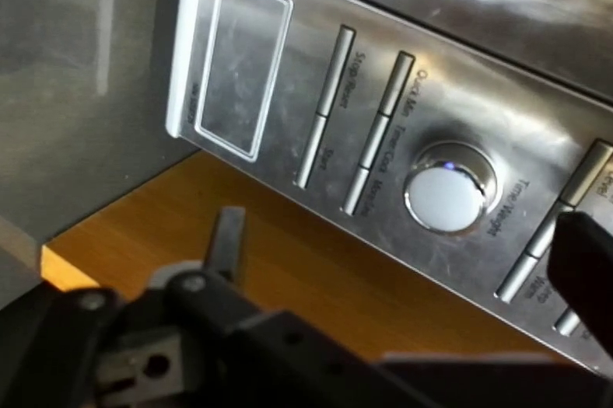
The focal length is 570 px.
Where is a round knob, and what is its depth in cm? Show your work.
Location: (449, 193)
Edge pixels: (416, 220), (482, 154)
Size in pixels = sqrt((482 - 416)^2 + (220 - 154)^2) = 93 px
True size: about 3.0 cm
Distance from the camera = focal length * true size / size in pixels = 570 * 3.0 / 93 = 18.4 cm
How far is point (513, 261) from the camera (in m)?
0.188
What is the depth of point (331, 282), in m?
0.270
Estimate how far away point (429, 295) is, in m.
0.280
